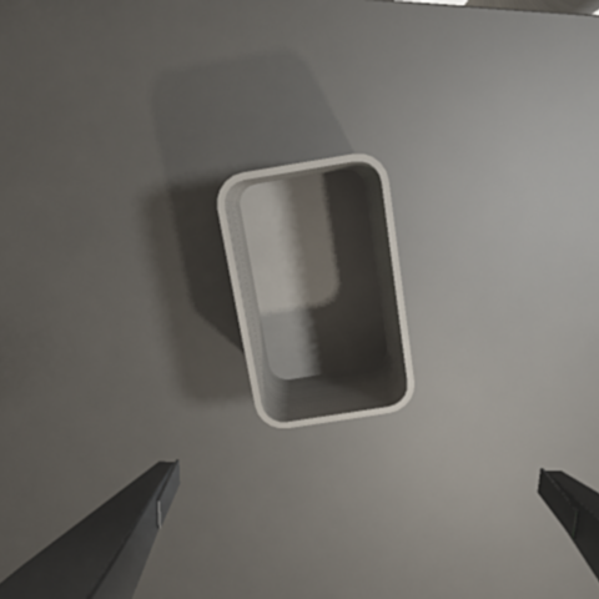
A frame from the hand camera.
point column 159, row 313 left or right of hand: left
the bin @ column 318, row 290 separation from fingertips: 26.4 cm
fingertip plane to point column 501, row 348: 26.8 cm
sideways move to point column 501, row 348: right 13.3 cm
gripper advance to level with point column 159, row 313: 26.5 cm
